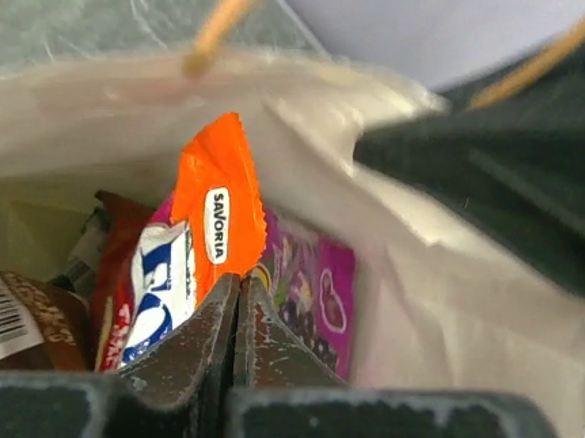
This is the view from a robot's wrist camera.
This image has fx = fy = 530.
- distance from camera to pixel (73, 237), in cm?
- 32.8 cm.
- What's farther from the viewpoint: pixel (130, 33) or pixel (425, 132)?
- Pixel (130, 33).
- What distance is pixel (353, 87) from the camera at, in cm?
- 16.5 cm.
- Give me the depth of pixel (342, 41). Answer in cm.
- 60.8 cm.
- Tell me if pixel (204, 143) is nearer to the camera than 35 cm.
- Yes.
